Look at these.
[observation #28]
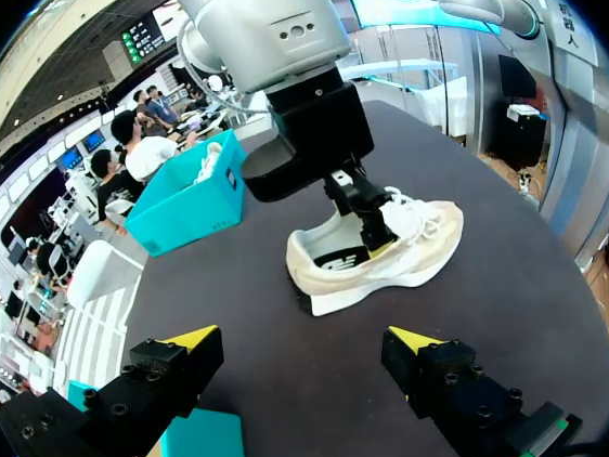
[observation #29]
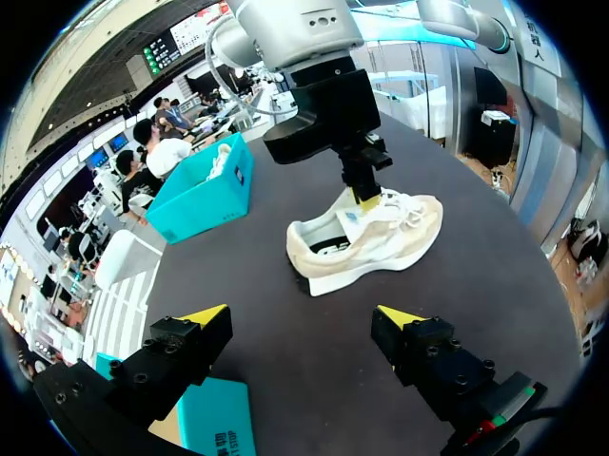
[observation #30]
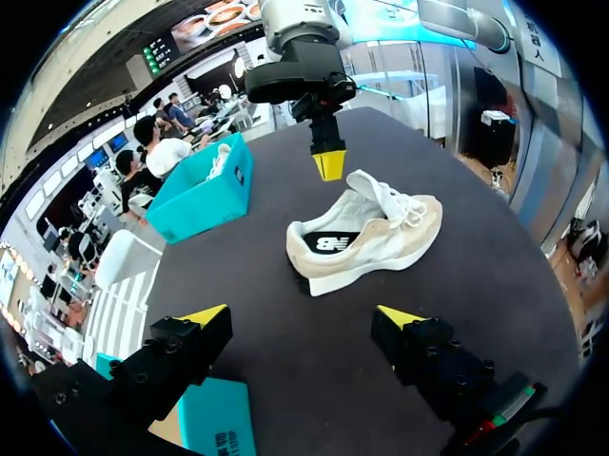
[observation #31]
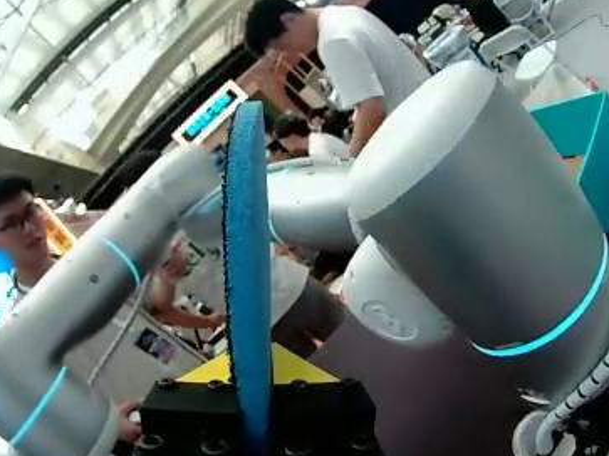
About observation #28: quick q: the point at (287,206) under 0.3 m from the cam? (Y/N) N.
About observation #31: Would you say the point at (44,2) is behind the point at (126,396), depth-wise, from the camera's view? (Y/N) Y.
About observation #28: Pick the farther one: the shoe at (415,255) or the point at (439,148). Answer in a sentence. It would be the point at (439,148).
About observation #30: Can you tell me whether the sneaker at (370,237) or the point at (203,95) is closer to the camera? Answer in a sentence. The sneaker at (370,237) is the nearer one.
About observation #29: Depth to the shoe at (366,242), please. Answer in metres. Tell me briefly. Maybe 0.259 m.
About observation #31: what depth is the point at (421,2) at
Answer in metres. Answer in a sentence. It's about 4.902 m away.
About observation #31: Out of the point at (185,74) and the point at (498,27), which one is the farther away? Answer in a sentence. The point at (185,74) is further.
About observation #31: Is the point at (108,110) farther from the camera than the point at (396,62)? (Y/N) Y.
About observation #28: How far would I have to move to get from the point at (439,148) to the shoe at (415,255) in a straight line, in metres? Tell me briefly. Just about 0.430 m.
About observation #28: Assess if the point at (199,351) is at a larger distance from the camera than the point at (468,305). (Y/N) N.
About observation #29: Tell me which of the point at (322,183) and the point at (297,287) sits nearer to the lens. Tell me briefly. Closer: the point at (297,287)
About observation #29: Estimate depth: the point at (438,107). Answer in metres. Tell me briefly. Roughly 1.316 m from the viewpoint.
